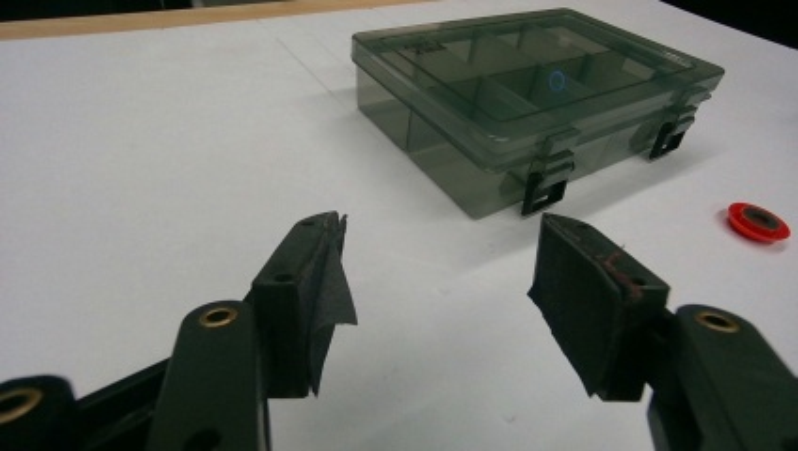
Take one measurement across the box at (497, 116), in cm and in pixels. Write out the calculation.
Real size ≈ 20.1 cm
Endpoints: (382, 130), (711, 91)
Size in pixels = √((711 − 382)² + (130 − 91)²) = 331 px
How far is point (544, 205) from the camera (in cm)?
21.3
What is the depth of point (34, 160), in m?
0.205
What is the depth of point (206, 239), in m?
0.180
